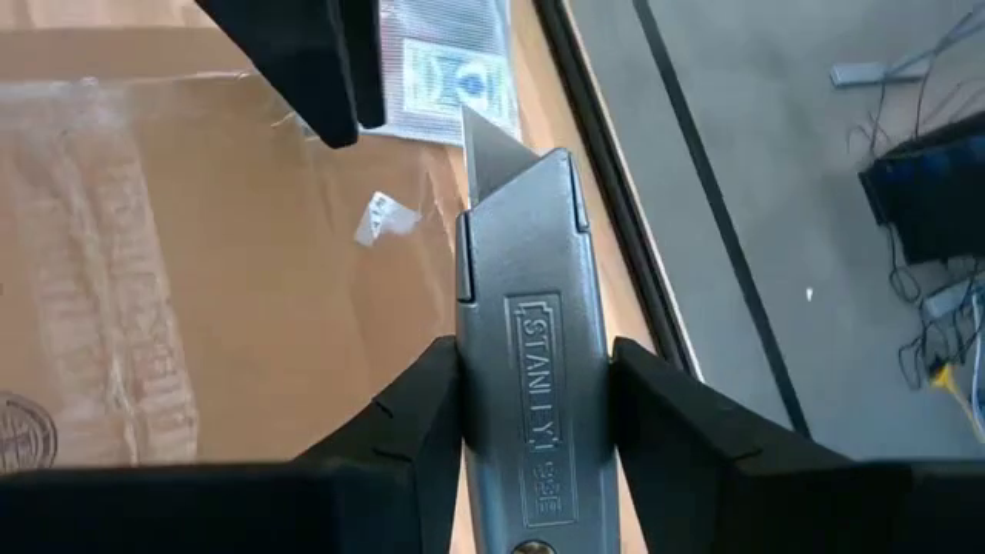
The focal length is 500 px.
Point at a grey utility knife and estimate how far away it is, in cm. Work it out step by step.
Pixel: (531, 331)
Edge pixels: (457, 337), (603, 327)
Apparent span = √((603 - 457)² + (337 - 327)²) = 146 px
True span ≈ 2.7 cm
Depth = focal length × true span / apparent span = 500 × 2.7 / 146 = 9.2 cm
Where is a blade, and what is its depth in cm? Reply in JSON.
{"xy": [497, 156], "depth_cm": 10.6}
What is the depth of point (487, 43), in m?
0.45
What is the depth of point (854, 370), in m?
1.72
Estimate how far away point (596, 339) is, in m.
0.09
